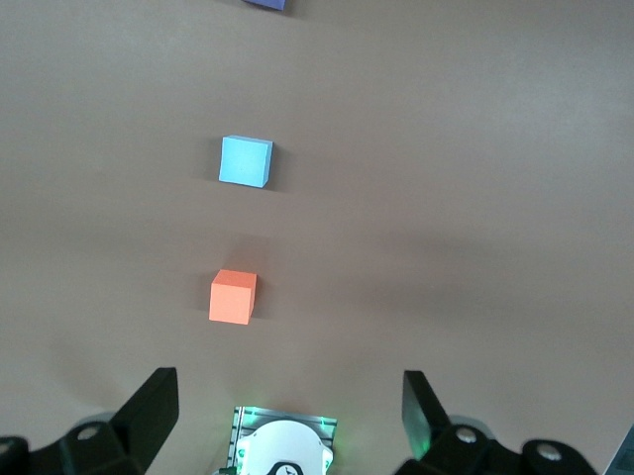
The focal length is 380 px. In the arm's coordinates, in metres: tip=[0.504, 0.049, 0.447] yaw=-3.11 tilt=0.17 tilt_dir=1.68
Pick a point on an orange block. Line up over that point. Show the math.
Orange block: pixel (232, 299)
Spot straight below the gripper: (305, 196)
Offset right in the picture ≈ -0.113 m
Offset up in the picture ≈ -0.147 m
Picture right, in the arm's axes = (cos(yaw), sin(yaw)) = (cos(-3.11), sin(-3.11)) = (-1.000, -0.032)
Picture up, in the arm's axes = (-sin(yaw), cos(yaw)) = (0.032, -1.000)
Move = offset right * picture right + offset up * picture up = -0.113 * (-1.000, -0.032) + (-0.147) * (0.032, -1.000) = (0.108, 0.151) m
Goal = tip + move = (0.504, 0.049) + (0.108, 0.151) = (0.612, 0.200) m
Distance to move = sqrt(0.108^2 + 0.151^2) = 0.186 m
Lined up before moving (within 0.02 m)? 0.186 >= 0.02, so no
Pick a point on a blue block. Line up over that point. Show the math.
Blue block: pixel (245, 162)
Spot straight below the gripper: (305, 196)
Offset right in the picture ≈ -0.080 m
Offset up in the picture ≈ 0.058 m
Picture right, in the arm's axes = (cos(yaw), sin(yaw)) = (cos(-3.11), sin(-3.11)) = (-1.000, -0.032)
Picture up, in the arm's axes = (-sin(yaw), cos(yaw)) = (0.032, -1.000)
Move = offset right * picture right + offset up * picture up = -0.080 * (-1.000, -0.032) + 0.058 * (0.032, -1.000) = (0.082, -0.055) m
Goal = tip + move = (0.504, 0.049) + (0.082, -0.055) = (0.586, -0.006) m
Distance to move = sqrt(0.082^2 + (-0.055)^2) = 0.099 m
Lined up before moving (within 0.02 m)? 0.099 >= 0.02, so no
